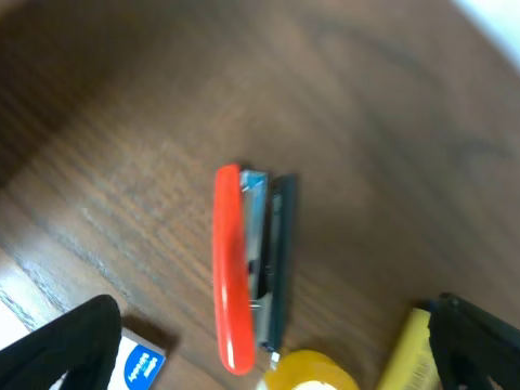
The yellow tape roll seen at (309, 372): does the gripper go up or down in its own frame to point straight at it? Down.
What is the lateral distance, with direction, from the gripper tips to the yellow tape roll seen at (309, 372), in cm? 2.0cm to the right.
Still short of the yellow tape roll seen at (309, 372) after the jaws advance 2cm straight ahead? Yes.
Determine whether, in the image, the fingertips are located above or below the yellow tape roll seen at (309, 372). Above.
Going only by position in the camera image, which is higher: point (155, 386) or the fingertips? The fingertips.
